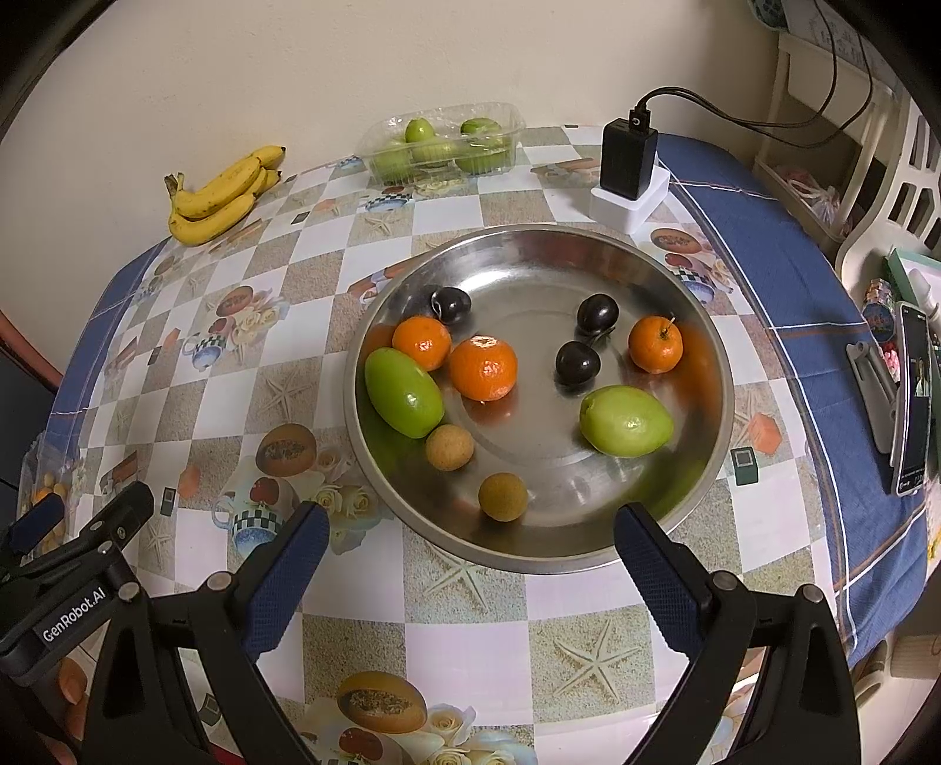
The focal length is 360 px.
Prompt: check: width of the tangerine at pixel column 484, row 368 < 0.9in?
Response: No.

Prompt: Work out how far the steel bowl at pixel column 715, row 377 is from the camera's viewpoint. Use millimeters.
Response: 180mm.

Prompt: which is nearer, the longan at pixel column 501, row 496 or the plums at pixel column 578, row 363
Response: The longan.

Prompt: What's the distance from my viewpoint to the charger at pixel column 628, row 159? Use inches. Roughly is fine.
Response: 9in.

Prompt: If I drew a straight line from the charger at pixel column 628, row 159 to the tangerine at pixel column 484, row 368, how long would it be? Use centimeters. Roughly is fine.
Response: 22cm.

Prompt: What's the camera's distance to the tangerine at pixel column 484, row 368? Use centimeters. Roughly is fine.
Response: 20cm.

